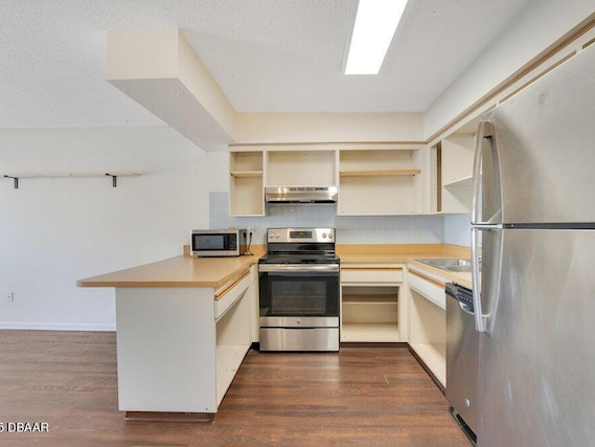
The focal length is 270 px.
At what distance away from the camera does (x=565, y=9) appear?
3.63ft

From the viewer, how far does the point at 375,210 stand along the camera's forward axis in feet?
9.69

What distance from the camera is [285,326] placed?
8.08 ft

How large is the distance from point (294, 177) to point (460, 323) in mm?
2056

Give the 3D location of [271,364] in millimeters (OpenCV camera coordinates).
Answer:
(-217, 1199, 2255)

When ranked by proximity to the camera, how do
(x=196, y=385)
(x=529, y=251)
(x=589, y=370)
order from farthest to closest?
(x=196, y=385) → (x=529, y=251) → (x=589, y=370)

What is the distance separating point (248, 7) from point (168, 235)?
245 cm

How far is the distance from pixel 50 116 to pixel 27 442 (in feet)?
9.34

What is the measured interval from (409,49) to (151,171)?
2.81 metres

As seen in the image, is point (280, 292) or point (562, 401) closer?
point (562, 401)

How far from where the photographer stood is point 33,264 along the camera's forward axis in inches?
124

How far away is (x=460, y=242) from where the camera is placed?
259 cm

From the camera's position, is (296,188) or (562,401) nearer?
(562,401)

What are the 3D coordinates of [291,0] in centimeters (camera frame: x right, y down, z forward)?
(-3, -111, 133)

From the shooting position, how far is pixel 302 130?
8.87 feet

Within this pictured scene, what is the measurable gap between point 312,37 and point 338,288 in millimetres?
1946

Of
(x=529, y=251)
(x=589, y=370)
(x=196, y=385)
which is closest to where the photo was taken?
(x=589, y=370)

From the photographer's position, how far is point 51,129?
10.2 feet

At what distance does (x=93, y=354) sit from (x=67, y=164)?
214 cm

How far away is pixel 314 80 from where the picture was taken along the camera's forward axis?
81.3 inches

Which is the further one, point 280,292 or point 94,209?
point 94,209

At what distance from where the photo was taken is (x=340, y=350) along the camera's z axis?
2.50 meters

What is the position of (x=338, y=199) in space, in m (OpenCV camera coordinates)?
(0.43, -0.25, 2.73)
